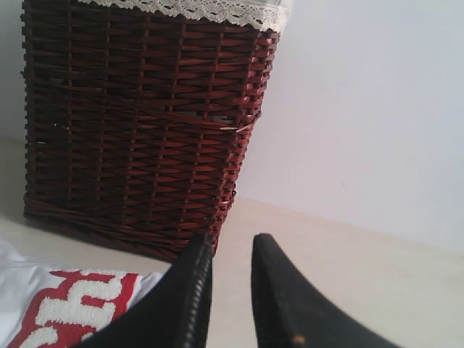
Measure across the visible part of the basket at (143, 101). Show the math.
Physical size ≈ 27.6 cm
Edge pixels: (27, 116), (246, 148)
Size in the image = √((246 − 27)² + (148 − 116)²) = 221 px
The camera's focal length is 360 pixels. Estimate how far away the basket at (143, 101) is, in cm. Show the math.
Depth = focal length × physical size / size in the image = 360 × 27.6 / 221 = 45.0 cm
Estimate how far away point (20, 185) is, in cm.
58.5
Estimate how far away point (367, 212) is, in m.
0.668
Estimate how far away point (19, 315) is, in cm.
33.6
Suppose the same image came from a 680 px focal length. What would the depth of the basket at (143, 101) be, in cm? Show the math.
Depth = focal length × physical size / size in the image = 680 × 27.6 / 221 = 84.9 cm
